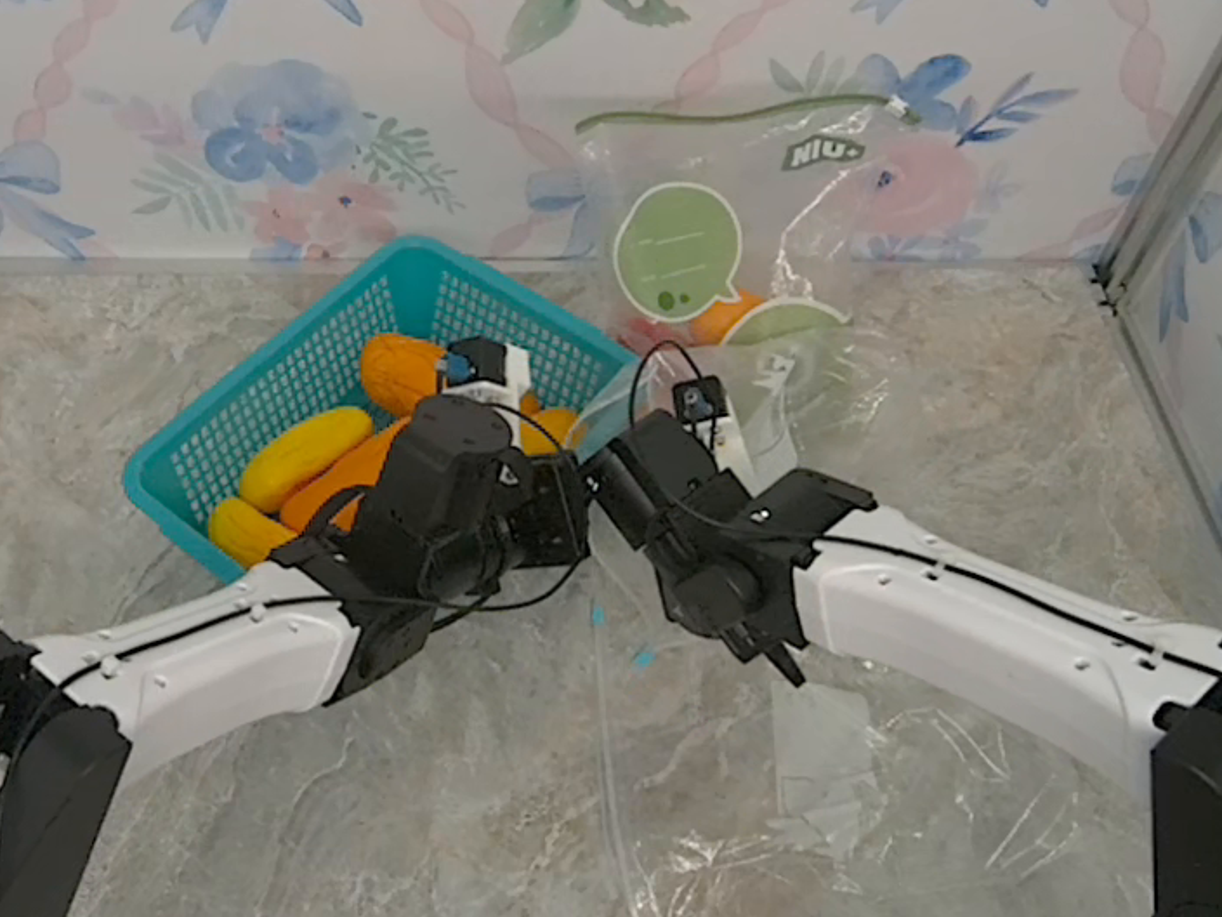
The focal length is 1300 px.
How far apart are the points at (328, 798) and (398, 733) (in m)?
0.069
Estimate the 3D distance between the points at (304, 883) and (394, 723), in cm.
13.0
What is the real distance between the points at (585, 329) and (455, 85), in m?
0.243
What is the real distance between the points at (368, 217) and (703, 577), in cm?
65.9
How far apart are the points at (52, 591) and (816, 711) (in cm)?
58.8
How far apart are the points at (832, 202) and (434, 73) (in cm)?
34.5
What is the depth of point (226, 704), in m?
0.568
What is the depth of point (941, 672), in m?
0.580
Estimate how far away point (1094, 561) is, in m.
1.034
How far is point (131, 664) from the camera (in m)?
0.536
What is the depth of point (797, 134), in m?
0.961
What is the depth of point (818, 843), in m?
0.890
